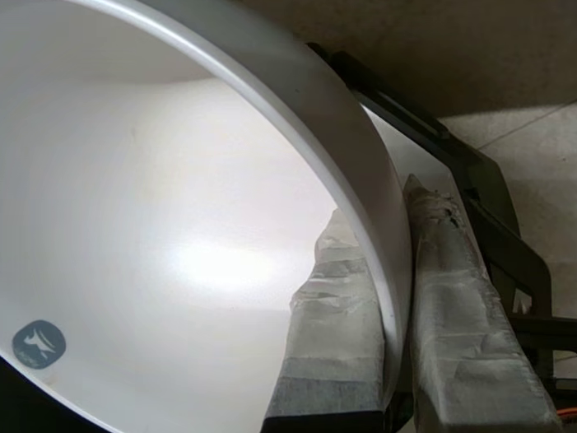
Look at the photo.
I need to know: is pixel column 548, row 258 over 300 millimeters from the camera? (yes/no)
yes

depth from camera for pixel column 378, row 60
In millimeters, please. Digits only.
689

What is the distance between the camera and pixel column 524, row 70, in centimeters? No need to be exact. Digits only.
61

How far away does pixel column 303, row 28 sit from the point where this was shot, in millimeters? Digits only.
722

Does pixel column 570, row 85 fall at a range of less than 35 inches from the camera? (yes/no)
yes

